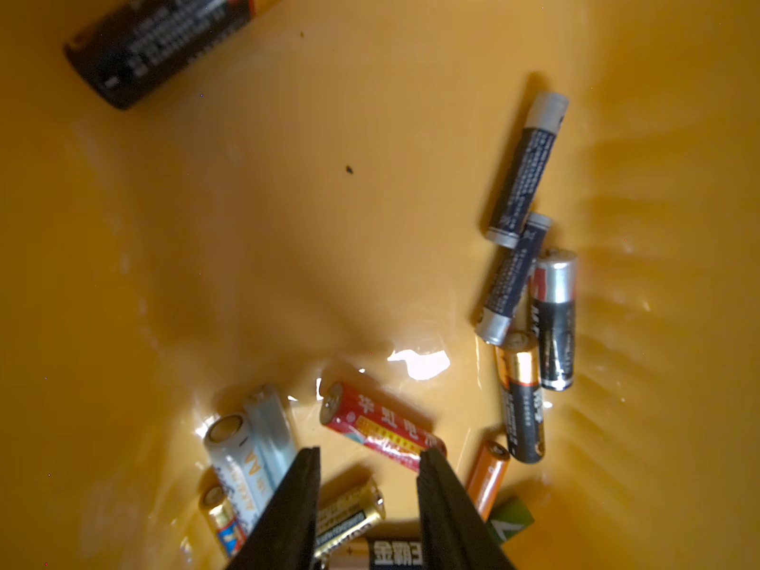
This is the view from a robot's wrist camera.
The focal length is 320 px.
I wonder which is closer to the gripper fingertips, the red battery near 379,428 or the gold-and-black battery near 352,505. The red battery.
